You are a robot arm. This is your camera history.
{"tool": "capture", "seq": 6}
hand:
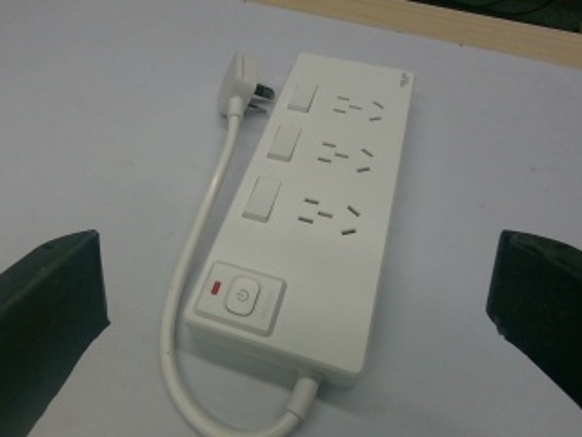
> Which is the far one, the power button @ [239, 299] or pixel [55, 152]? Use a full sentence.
Comparing how far the power button @ [239, 299] and pixel [55, 152] are from the camera, the farther is pixel [55, 152].
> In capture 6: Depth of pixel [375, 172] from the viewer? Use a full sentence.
From the look of it, pixel [375, 172] is 9.2 inches from the camera.
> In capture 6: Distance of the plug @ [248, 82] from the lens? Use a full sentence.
The camera depth at the plug @ [248, 82] is 10.4 inches.
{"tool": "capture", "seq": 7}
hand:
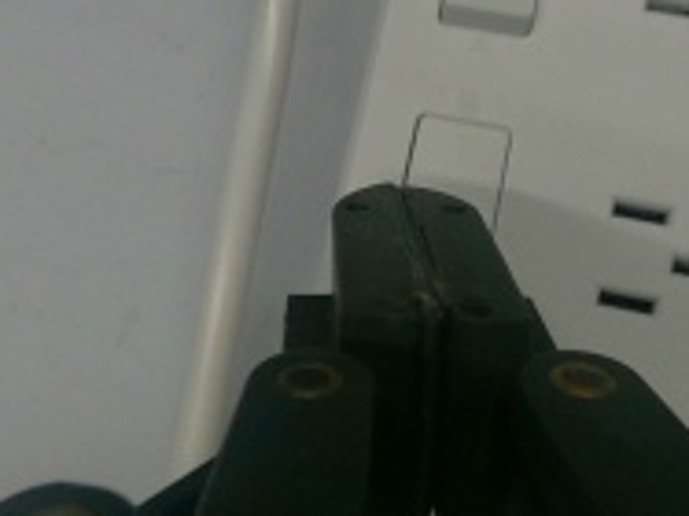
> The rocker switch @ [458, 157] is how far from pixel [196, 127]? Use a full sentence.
As the crow flies, pixel [196, 127] to the rocker switch @ [458, 157] is 2.1 inches.
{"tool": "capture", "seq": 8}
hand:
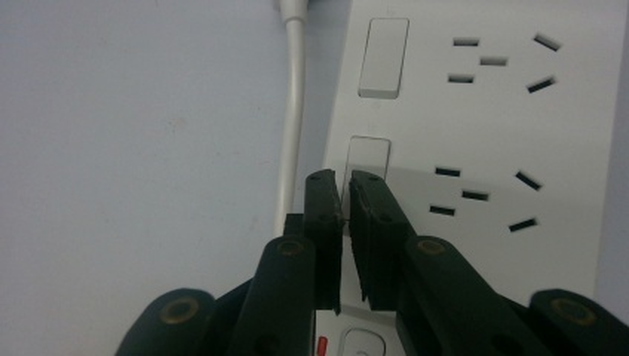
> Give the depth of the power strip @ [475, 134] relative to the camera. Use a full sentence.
Relative to the camera, the power strip @ [475, 134] sits at a depth of 4.1 inches.
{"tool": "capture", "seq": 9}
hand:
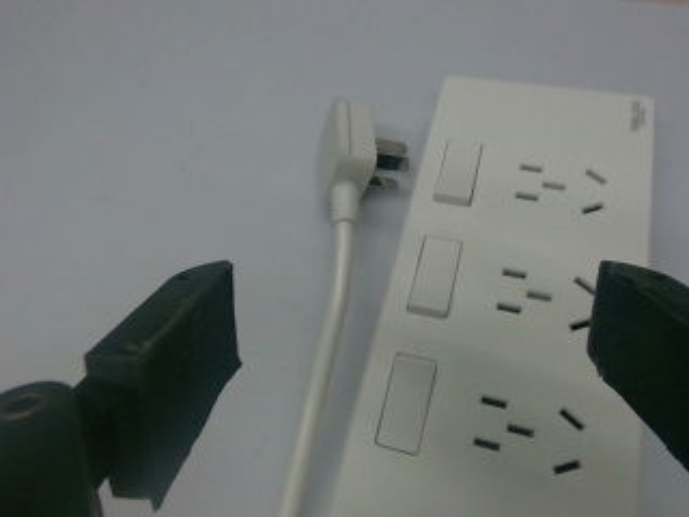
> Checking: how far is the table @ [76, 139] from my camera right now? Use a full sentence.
The table @ [76, 139] appears at a camera distance of 10.2 inches.
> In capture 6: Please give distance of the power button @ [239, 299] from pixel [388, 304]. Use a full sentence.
The power button @ [239, 299] and pixel [388, 304] are 3.3 inches apart.
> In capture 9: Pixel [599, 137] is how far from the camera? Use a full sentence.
The depth of pixel [599, 137] is 6.9 inches.
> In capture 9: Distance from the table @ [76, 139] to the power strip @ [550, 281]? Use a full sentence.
The Euclidean distance from the power strip @ [550, 281] to the table @ [76, 139] measures 9.8 inches.
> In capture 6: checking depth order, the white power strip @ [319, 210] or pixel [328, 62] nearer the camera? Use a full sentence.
Between pixel [328, 62] and the white power strip @ [319, 210], the nearer to the camera turns out to be the white power strip @ [319, 210].
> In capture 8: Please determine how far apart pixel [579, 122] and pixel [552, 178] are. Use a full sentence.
The vector from pixel [579, 122] to pixel [552, 178] has a length of 0.7 inches.
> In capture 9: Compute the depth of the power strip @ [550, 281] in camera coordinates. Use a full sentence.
The range from the camera to the power strip @ [550, 281] is 6.1 inches.
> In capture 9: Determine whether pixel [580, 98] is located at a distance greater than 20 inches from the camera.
Nope
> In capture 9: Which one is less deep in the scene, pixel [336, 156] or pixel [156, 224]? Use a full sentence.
Of pixel [336, 156] and pixel [156, 224], the camera is closer to pixel [336, 156].
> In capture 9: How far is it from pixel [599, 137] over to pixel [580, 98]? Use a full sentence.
A straight line from pixel [599, 137] to pixel [580, 98] would be 0.8 inches long.
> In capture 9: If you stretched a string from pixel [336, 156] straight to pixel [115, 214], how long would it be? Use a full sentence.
The estimated distance from pixel [115, 214] to pixel [336, 156] is 4.8 inches.
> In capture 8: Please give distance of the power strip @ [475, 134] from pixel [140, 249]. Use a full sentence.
The distance from the power strip @ [475, 134] to pixel [140, 249] is 6.5 inches.
